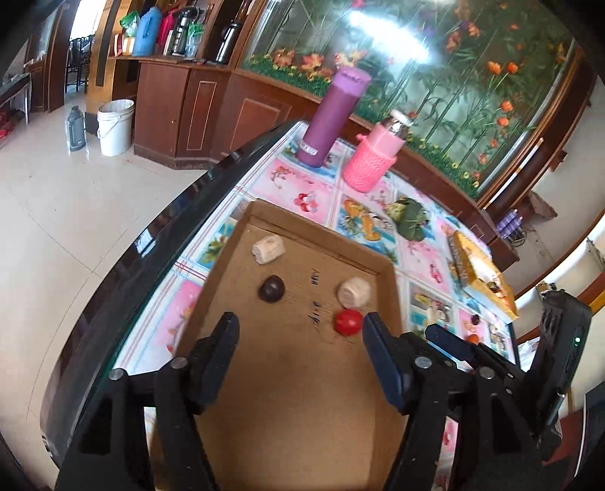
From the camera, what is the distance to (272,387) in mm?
181

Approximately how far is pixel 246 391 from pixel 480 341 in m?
0.462

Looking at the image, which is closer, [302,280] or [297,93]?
[302,280]

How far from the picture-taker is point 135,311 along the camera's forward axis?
17.0 cm

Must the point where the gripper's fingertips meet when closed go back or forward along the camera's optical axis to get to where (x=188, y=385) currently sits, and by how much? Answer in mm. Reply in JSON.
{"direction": "back", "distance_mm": 67}

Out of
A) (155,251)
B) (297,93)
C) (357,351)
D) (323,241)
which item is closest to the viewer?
(155,251)

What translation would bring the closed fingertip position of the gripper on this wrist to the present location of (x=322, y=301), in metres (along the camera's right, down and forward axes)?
(0.024, 0.019, 0.130)

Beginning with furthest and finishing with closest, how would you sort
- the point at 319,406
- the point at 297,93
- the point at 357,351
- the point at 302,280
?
the point at 297,93 > the point at 302,280 > the point at 357,351 > the point at 319,406

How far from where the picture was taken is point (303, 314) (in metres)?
0.240

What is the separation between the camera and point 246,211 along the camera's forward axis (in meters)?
0.256

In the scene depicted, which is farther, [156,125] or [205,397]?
[156,125]

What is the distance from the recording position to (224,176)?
1.060ft

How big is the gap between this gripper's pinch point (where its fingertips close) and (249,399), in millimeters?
105

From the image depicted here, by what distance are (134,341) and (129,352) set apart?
0.45 inches

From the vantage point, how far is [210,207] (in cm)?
28.0

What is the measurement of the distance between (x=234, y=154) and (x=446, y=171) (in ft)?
4.534

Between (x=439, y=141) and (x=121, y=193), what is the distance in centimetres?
197.4

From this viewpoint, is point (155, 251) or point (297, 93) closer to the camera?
point (155, 251)

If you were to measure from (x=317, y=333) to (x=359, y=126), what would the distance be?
3.949 ft

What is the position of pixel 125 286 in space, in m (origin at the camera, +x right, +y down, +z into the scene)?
(-0.170, 0.031, 0.176)

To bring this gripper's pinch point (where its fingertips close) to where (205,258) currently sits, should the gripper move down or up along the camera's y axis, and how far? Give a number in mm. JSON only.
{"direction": "up", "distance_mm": 31}

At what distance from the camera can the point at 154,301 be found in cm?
18.5

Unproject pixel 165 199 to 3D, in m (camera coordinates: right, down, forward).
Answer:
(-0.801, -0.323, 1.171)

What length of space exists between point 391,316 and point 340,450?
16.7cm

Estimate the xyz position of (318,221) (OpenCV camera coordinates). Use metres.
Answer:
(0.025, -0.049, 0.351)

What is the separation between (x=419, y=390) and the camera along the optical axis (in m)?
0.061

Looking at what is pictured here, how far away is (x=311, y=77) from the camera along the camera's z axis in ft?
3.315
